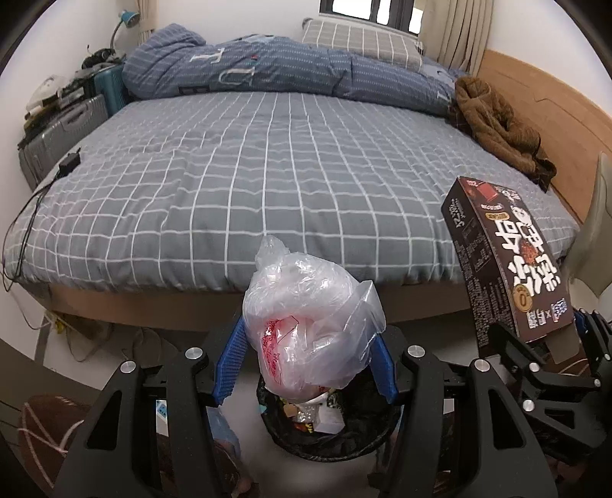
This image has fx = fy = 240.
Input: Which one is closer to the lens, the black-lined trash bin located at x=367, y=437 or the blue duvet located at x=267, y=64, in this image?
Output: black-lined trash bin
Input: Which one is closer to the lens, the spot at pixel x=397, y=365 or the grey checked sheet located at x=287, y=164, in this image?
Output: spot at pixel x=397, y=365
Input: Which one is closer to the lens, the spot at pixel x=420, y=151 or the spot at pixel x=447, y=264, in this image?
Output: spot at pixel x=447, y=264
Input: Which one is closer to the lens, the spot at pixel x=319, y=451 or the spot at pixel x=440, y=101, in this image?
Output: spot at pixel x=319, y=451
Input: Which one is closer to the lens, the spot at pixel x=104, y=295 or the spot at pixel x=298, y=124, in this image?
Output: spot at pixel x=104, y=295
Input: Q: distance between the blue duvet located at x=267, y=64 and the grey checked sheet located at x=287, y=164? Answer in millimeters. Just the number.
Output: 674
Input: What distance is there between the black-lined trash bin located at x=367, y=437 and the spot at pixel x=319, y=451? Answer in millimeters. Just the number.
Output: 98
